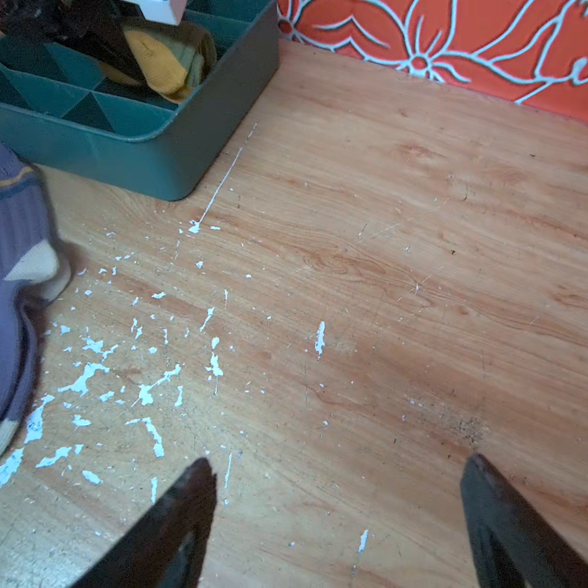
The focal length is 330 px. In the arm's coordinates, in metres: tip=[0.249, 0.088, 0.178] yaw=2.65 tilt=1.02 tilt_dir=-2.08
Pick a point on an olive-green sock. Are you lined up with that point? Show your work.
Olive-green sock: pixel (166, 62)
Spot straight below the gripper: (333, 490)
Error right in the image: about -0.153 m
Error up in the image: about 0.315 m
Image right, in the arm's axes = (cos(yaw), sin(yaw)) = (cos(2.65), sin(2.65)) = (-0.882, 0.472)
Image up, in the arm's axes = (-sin(yaw), cos(yaw)) = (-0.472, -0.882)
Move = error right * image right + error up * image up = -0.153 * (-0.882, 0.472) + 0.315 * (-0.472, -0.882) = (-0.014, -0.350) m
New position = tip + move = (0.249, 0.088) + (-0.014, -0.350) = (0.235, -0.262) m
Distance to move = sqrt((-0.014)^2 + (-0.350)^2) = 0.350 m
Lined up (within 0.02 m)? 0.350 >= 0.02, so no
